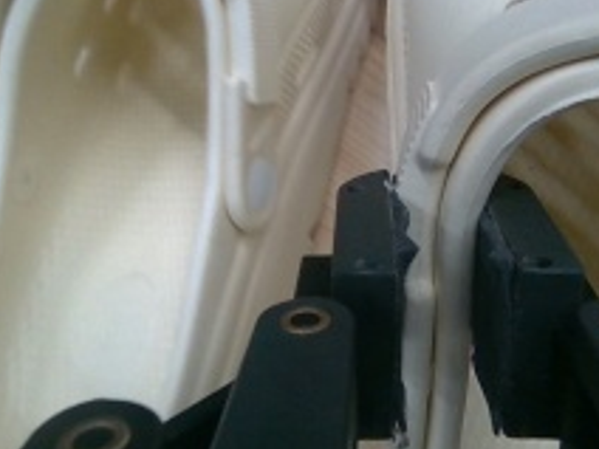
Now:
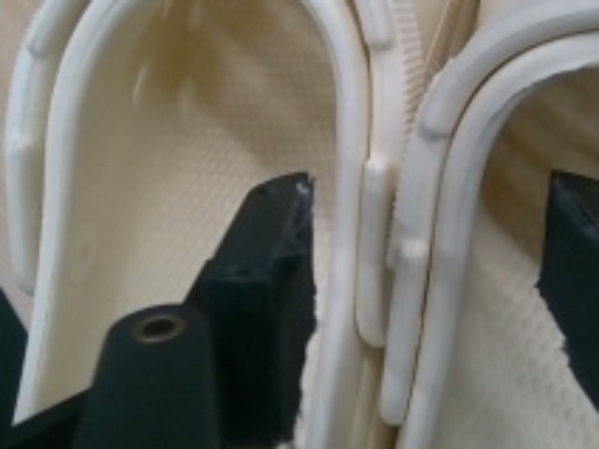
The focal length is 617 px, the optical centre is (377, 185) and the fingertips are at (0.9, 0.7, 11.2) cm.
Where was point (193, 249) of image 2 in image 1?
[122, 189]
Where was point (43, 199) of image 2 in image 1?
out of view
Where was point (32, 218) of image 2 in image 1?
out of view
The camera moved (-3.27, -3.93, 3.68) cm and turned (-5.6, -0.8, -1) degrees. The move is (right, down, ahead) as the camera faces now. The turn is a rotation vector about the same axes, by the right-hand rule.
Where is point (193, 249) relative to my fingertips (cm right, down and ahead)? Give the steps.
In image 1: (122, 189)
Lens distortion: small
With the camera's turn undone = (122, 189) rotated by (5.6, 0.8, 1) degrees = (131, 124)
Shift in y = 124 - 249 = -125 px
Pixels from centre = 124 - 185 = -61 px
Depth = (focal length * move down - pixels from centre * move ahead) / shift = (617 * (-3.93) - (-61) * 3.68) / (-125) = (-2424.81 - (-224.48)) / (-125) = -2200.33 / (-125) = 17.6 cm
Right of the camera = (x - centre x) * depth / focal length = (193 - 377) * 17.6 / 617 = -5.2 cm
Down from the camera = (y - centre y) * depth / focal length = (249 - 185) * 17.6 / 617 = 1.8 cm
From the fingertips = (right, down, depth) - fingertips = (-5.2, 1.8, 17.6) - (0.9, 0.7, 11.2) = (-6.1, 1.1, 6.4) cm
Would closing now pinch that exact spot? no
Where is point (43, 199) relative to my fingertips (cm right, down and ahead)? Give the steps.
In image 1: out of view, so can't triangulate
Depth by eye: about 14.1 cm
Right of the camera = (x - centre x) * depth / focal length = (43 - 377) * 14.1 / 617 = -7.6 cm
Down from the camera = (y - centre y) * depth / focal length = (199 - 185) * 14.1 / 617 = 0.3 cm
From the fingertips = (right, down, depth) - fingertips = (-7.6, 0.3, 14.1) - (0.9, 0.7, 11.2) = (-8.5, -0.4, 2.9) cm
Would closing now pinch that exact spot? no
